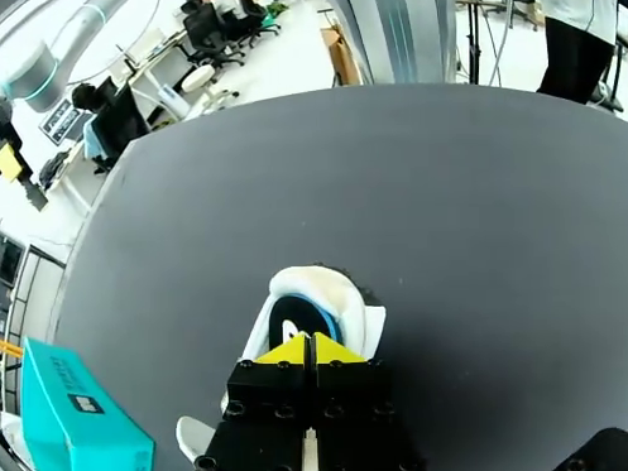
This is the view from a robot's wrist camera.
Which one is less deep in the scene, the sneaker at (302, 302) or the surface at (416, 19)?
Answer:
the sneaker at (302, 302)
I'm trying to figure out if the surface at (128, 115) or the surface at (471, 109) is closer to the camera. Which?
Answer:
the surface at (471, 109)
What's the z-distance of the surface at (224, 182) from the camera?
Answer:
around 0.427 m
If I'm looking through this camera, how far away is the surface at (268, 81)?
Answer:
around 2.199 m
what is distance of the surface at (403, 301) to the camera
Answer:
around 0.250 m
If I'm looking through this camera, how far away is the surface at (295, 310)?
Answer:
around 0.173 m
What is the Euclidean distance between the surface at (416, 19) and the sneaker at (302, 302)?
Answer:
around 0.704 m
